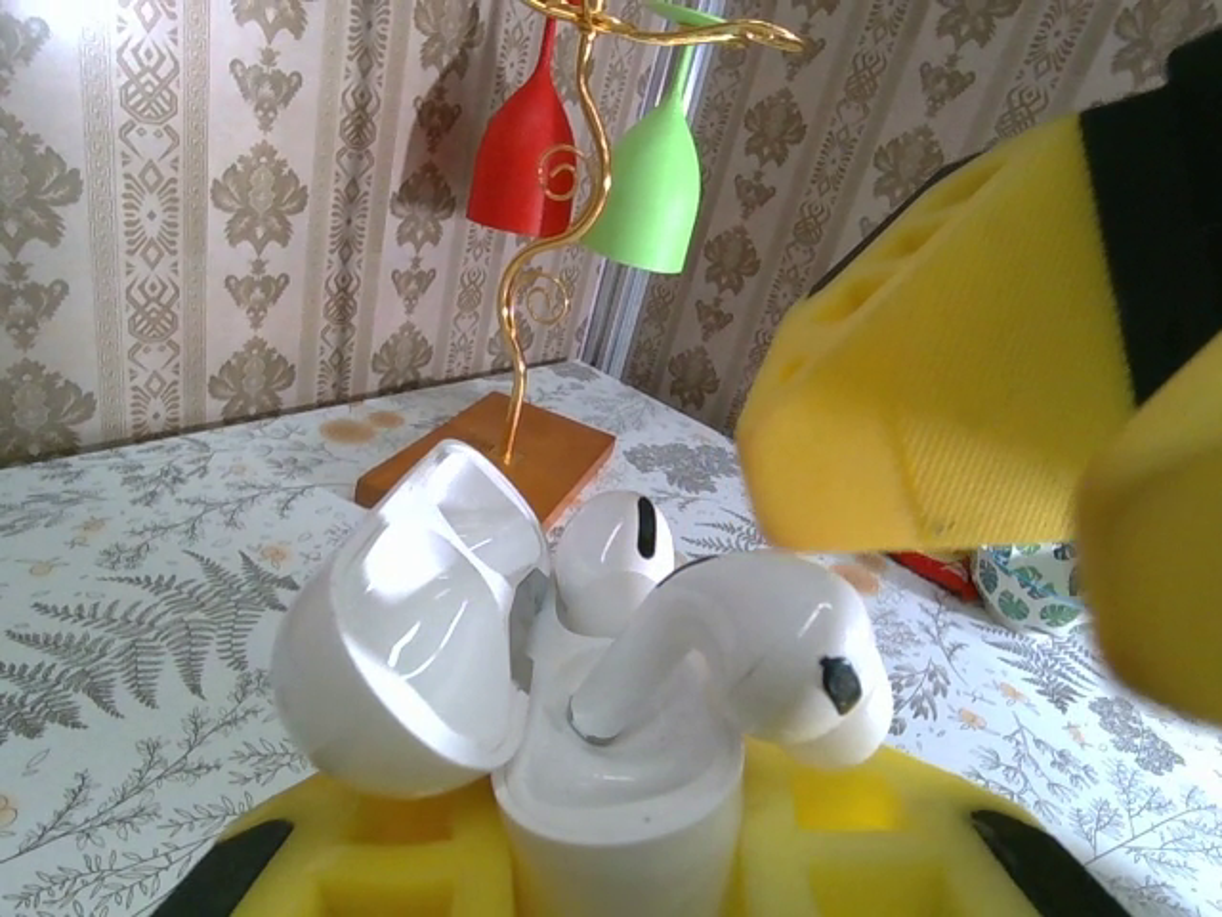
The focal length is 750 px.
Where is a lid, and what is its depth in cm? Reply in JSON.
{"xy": [401, 663], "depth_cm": 5.6}
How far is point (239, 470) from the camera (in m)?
0.492
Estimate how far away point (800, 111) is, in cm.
71.5
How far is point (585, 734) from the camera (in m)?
0.063
